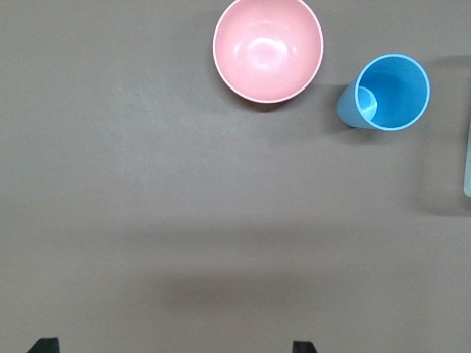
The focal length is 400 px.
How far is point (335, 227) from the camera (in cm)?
55.7
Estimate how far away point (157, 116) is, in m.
0.54
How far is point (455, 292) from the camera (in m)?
0.56
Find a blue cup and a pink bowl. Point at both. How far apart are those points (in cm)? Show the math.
Blue cup: at (387, 98), depth ≈ 51.0 cm
Pink bowl: at (267, 46), depth ≈ 52.1 cm
Offset across the image ≈ 17.1 cm
Depth offset = 52.1 - 51.0 = 1.1 cm
Distance = √(offset across the image² + depth offset²) = √(17.1² + 1.1²) = 17.1 cm
